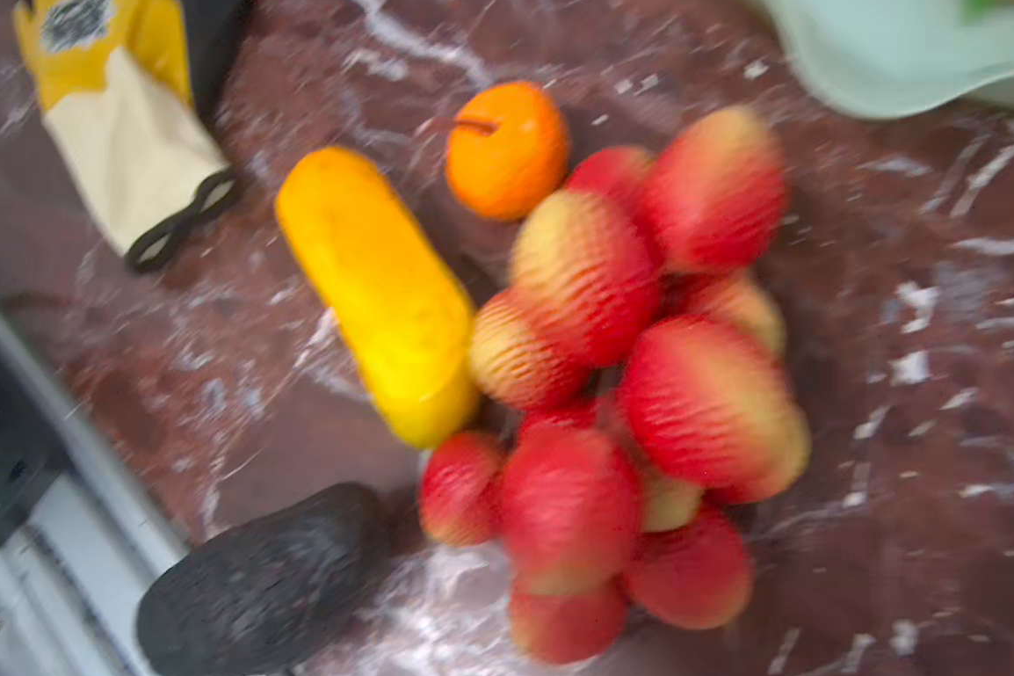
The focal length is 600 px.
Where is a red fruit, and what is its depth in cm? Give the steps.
Location: (714, 199)
Edges: (645, 215), (783, 173)
Apparent span = √((783 − 645)² + (215 − 173)²) = 144 px
True span ≈ 3.4 cm
Depth = focal length × true span / apparent span = 600 × 3.4 / 144 = 14.2 cm
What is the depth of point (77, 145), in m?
0.28
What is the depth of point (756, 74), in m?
0.24
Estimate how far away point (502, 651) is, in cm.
21.3
